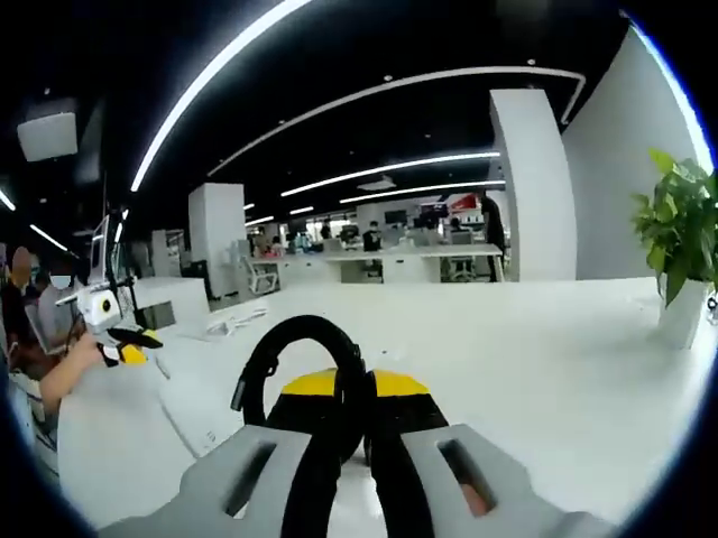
What's the depth to pixel (206,389)? In cm, please. Round it.

30

Is pixel (454,289) nearer to the camera than pixel (276,280), or the other way round?

pixel (454,289)

Depth-wise, which is further back, pixel (460,275) or pixel (408,160)?

pixel (408,160)

What's the range from the camera to pixel (288,297)? In cm, please. Round it.

93

